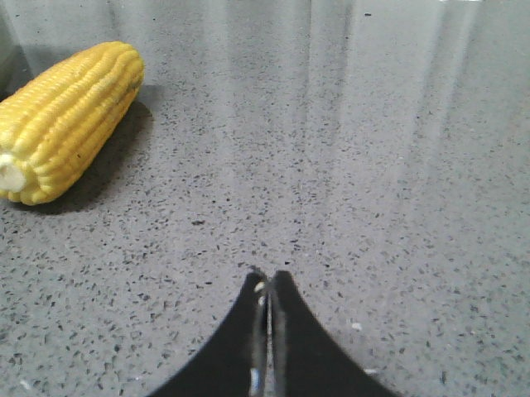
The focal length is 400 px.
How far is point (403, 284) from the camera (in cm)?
17.1
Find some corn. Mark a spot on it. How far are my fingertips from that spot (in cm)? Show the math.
Where the fingertips would meet: pixel (270, 299), depth ~ 11.7 cm
Corn: pixel (60, 119), depth ~ 19.8 cm
Forward = object depth - fingertip depth = 19.8 - 11.7 = 8.1 cm
Right of the fingertips ~ -10.2 cm
Down from the fingertips ~ -6.6 cm
Straight-line distance = sqrt(forward**2 + right**2 + down**2) = sqrt(8.1**2 + (-10.2)**2 + (-6.6)**2) = 14.6 cm
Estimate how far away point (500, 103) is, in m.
0.316
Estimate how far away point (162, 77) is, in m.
0.347
